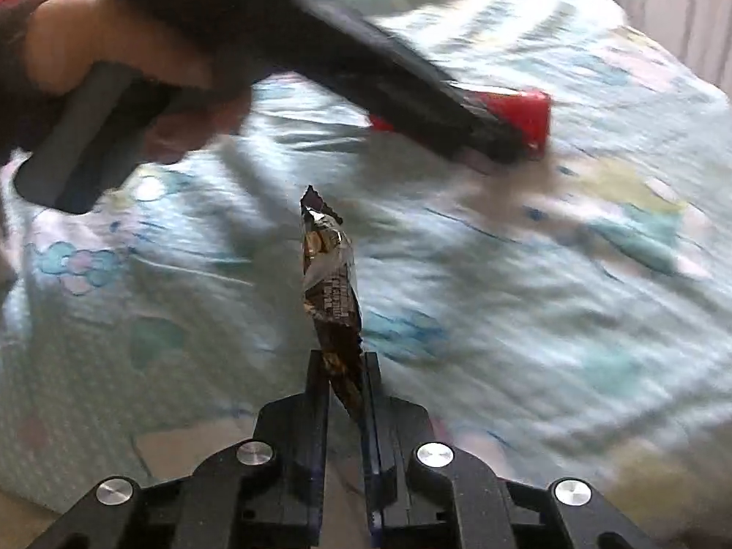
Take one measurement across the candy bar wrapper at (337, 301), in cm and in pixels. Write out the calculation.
True size ≈ 1.4 cm
Edges: (304, 305), (357, 299)
Size in the image = √((357 - 304)² + (305 - 299)²) = 53 px
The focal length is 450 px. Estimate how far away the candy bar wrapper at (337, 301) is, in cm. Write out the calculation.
Depth = focal length · true size / size in the image = 450 · 1.4 / 53 = 11.9 cm
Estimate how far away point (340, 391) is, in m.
0.114
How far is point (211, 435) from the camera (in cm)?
13.1
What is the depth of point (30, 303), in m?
0.182
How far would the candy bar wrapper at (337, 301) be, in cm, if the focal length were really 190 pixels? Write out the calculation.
Depth = focal length · true size / size in the image = 190 · 1.4 / 53 = 5.0 cm
